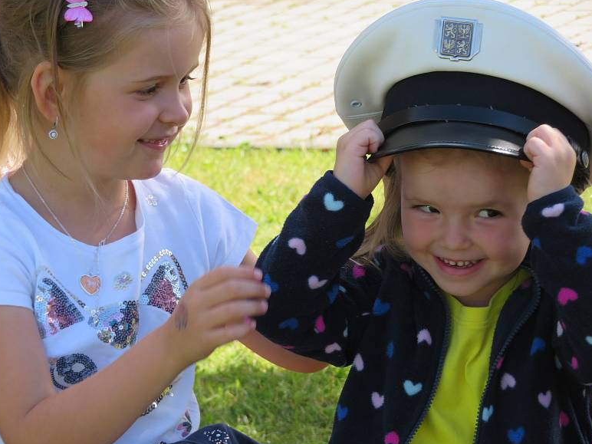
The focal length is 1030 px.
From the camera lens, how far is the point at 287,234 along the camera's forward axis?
223 centimetres

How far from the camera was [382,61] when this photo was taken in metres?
2.25

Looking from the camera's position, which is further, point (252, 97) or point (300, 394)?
point (252, 97)

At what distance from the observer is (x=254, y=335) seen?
9.28 feet

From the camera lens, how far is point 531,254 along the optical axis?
205 centimetres

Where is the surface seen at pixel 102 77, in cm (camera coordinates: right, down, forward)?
(-44, -33, 235)

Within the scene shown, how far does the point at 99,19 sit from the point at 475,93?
87 cm

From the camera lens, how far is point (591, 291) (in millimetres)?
2002

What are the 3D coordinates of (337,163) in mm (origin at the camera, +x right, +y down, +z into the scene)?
(90, -125, 2207)

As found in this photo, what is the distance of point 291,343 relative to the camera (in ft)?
7.70

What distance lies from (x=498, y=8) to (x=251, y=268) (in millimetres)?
715

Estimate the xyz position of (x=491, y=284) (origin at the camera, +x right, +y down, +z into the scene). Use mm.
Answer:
(442, 142, 2328)

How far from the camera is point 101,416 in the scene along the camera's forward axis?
7.22ft

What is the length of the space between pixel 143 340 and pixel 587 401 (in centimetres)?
99

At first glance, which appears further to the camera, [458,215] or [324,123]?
[324,123]

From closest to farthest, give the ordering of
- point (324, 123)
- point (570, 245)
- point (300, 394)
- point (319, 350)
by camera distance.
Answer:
point (570, 245) < point (319, 350) < point (300, 394) < point (324, 123)

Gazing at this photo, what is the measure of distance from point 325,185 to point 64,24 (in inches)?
28.5

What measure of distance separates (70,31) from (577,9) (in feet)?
20.7

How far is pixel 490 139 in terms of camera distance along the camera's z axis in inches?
79.9

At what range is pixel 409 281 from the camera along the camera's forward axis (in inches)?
94.5

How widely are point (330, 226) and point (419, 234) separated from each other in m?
0.20

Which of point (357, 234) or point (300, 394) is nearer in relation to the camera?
point (357, 234)

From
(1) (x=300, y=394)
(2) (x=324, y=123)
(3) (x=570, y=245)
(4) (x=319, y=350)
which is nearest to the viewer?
(3) (x=570, y=245)
